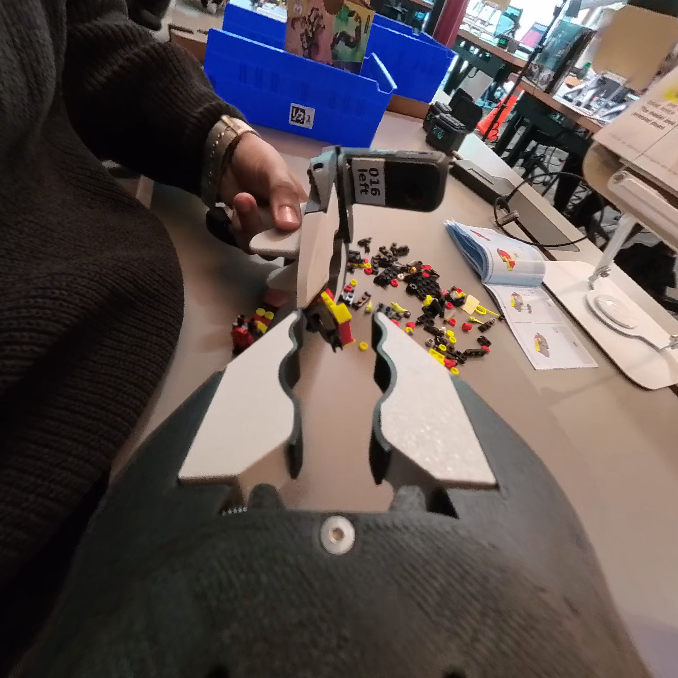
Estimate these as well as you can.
Which one is closer to the lens, the spot at pixel (560, 375) or the spot at pixel (327, 556), in this image? Answer in a sentence. Between the spot at pixel (560, 375) and the spot at pixel (327, 556), the one closer to the camera is the spot at pixel (327, 556).
Next: depth of the spot at pixel (642, 216) minus depth of the spot at pixel (407, 541). Give it in m. Answer in a sentence. The depth offset of the spot at pixel (642, 216) relative to the spot at pixel (407, 541) is 0.266 m.
If I'm looking through this camera, how far away is the spot at pixel (417, 468), in m? Answer in a sentence. Seen from the camera, the spot at pixel (417, 468) lies at a depth of 0.065 m.
